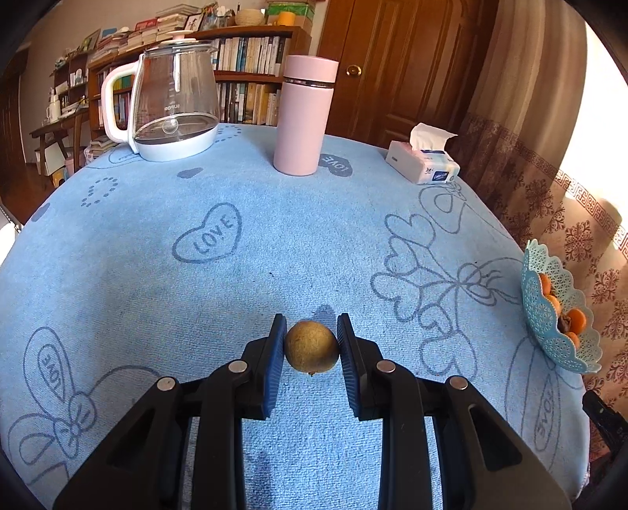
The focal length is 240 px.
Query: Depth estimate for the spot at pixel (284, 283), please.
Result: 0.184 meters
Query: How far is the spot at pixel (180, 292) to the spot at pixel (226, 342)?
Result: 0.054 meters
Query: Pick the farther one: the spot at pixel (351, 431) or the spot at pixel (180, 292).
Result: the spot at pixel (180, 292)
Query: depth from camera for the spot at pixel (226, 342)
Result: 0.141 meters
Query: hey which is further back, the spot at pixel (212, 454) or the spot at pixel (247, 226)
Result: the spot at pixel (247, 226)
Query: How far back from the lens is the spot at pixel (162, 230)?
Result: 0.194 meters
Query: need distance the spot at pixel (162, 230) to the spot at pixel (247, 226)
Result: 0.084 meters
